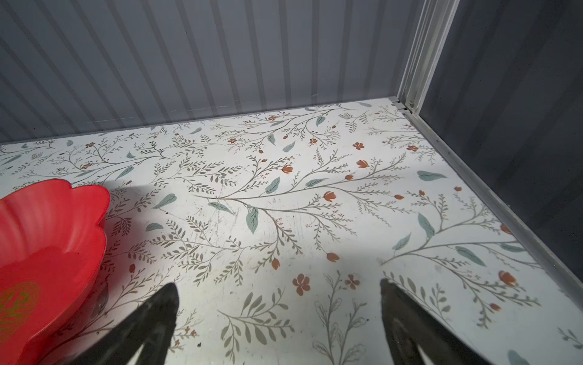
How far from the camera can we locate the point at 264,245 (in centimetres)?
22.1

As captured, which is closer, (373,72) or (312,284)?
(312,284)

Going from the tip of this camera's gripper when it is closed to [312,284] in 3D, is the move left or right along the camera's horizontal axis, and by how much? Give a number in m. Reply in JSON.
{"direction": "right", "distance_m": 0.029}

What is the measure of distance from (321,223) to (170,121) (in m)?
0.428

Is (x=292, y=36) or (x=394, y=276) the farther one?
(x=292, y=36)

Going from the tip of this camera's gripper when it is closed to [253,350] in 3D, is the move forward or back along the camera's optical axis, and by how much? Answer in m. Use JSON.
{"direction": "forward", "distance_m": 0.066}

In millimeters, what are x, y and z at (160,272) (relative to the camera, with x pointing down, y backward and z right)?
(91, -212, -125)

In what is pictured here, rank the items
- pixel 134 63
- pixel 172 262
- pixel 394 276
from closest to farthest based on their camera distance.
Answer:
pixel 394 276 < pixel 172 262 < pixel 134 63

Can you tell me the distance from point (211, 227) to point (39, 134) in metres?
0.579

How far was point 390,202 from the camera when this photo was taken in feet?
0.784

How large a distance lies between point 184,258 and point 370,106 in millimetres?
386

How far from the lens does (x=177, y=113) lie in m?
0.468

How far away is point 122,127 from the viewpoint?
19.15 inches

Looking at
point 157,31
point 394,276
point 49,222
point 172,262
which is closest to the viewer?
point 394,276

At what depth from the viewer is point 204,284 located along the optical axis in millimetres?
199

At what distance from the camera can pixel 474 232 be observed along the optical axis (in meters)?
0.203

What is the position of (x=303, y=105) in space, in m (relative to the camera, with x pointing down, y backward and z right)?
(-0.152, -0.461, 0.048)

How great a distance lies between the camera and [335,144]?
325 mm

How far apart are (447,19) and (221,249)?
0.477m

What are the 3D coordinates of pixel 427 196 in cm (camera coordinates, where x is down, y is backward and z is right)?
(2.0, -23.8, 17.1)

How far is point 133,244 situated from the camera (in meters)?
0.239

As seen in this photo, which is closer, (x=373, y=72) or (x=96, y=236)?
(x=96, y=236)

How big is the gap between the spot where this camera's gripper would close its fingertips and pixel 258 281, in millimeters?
111

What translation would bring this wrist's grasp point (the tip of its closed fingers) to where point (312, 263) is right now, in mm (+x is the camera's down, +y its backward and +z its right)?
(28, -107, 31)

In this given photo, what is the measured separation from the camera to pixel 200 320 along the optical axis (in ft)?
0.585

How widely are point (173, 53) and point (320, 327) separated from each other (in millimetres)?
466

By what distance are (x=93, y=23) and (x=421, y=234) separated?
581 millimetres
